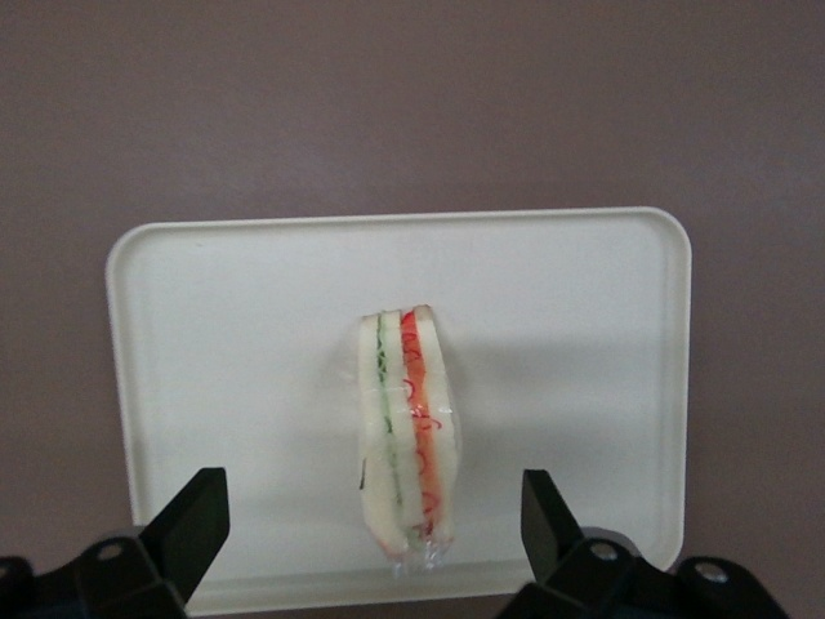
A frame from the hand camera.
> What sign is the cream tray near x=232, y=335's horizontal offset from centre if leftward counts as positive, positive or negative?
positive
> Which way should the camera pan to bring the cream tray near x=232, y=335 to the middle of the frame: right or left?
left
